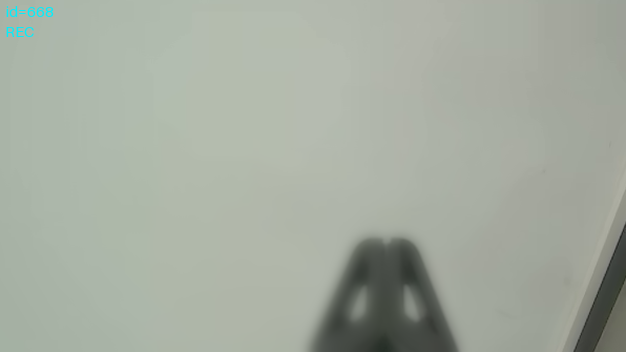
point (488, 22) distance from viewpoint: 24.6 inches
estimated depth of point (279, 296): 33.3 inches
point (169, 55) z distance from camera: 26.7 inches
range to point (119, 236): 31.8 inches
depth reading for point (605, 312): 32.1 inches
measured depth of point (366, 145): 28.1 inches
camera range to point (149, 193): 30.4 inches
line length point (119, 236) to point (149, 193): 3.7 inches
